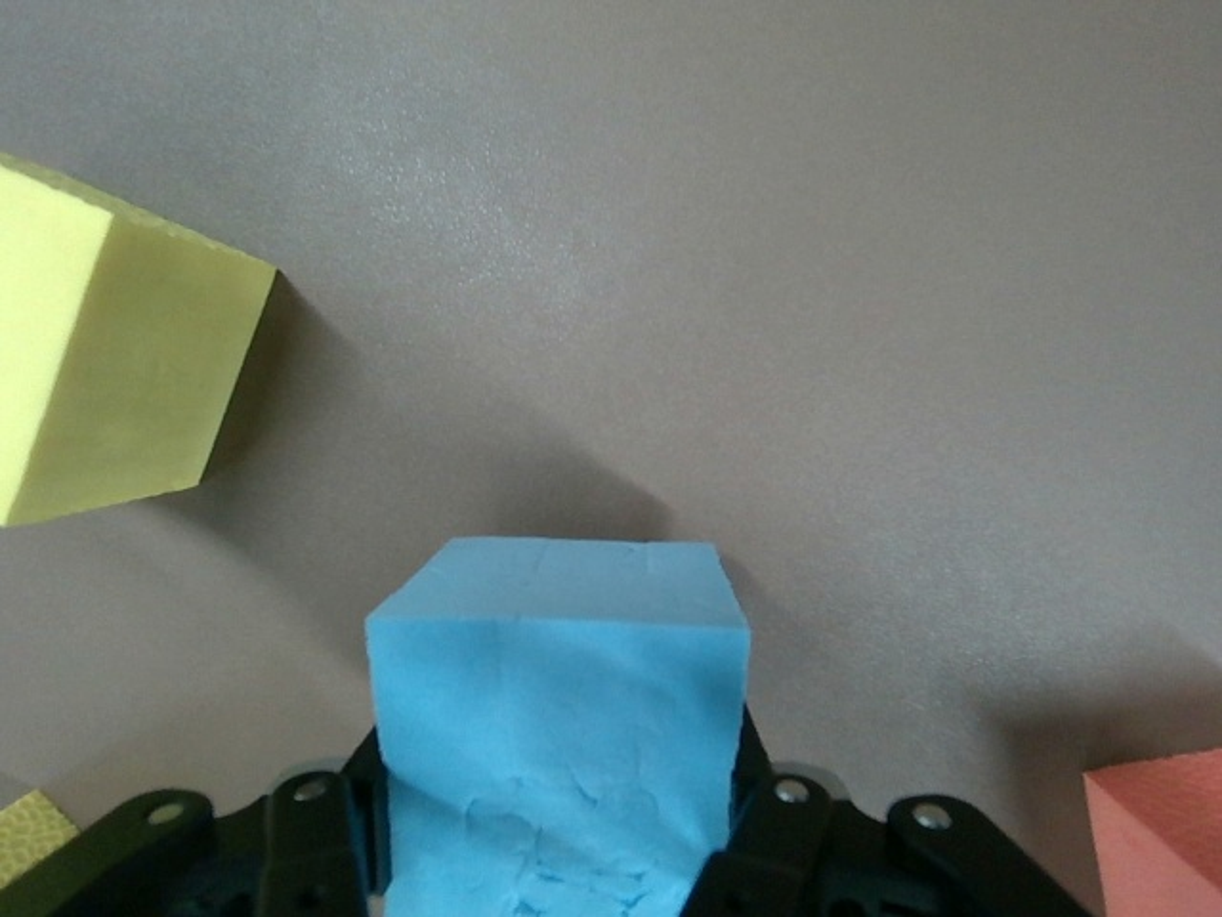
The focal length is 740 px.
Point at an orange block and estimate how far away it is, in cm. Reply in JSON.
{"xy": [1156, 810], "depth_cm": 17.6}
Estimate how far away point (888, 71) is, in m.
0.18
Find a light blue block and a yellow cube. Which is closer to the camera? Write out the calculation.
Light blue block: pixel (562, 679), depth ≈ 11.6 cm
Yellow cube: pixel (128, 314), depth ≈ 14.4 cm
Compare the depths: 11.6 < 14.4
Closer: light blue block
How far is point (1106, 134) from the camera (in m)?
0.18
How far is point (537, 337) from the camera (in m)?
0.19
